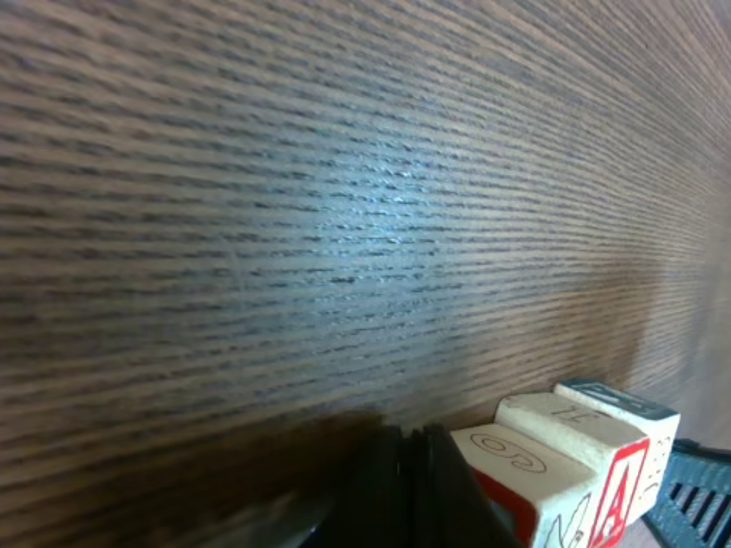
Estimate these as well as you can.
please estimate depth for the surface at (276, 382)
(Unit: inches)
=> The depth is 3.0 inches.
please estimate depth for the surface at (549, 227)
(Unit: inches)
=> The depth is 4.7 inches.
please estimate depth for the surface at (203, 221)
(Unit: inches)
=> The depth is 2.5 inches.
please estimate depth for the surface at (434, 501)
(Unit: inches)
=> The depth is 2.5 inches.
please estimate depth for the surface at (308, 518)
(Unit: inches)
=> The depth is 3.5 inches.
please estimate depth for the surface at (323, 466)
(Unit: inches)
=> The depth is 3.4 inches.
